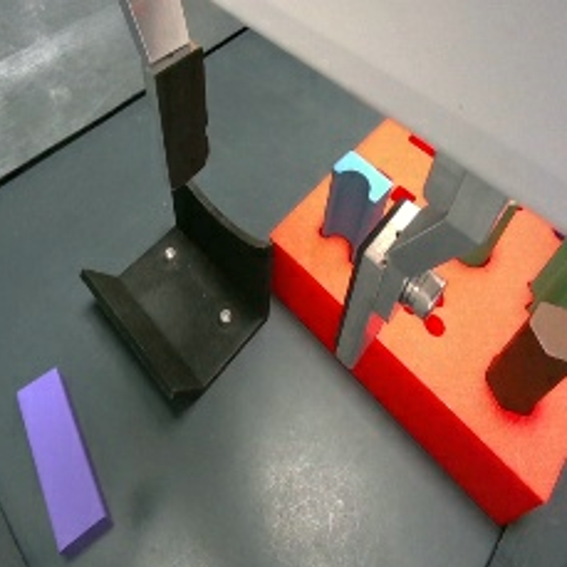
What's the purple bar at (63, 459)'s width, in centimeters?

3.4 centimeters

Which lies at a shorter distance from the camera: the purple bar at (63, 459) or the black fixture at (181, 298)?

the purple bar

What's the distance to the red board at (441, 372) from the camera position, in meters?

0.267 meters

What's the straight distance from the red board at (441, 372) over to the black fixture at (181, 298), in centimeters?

21.2 centimeters

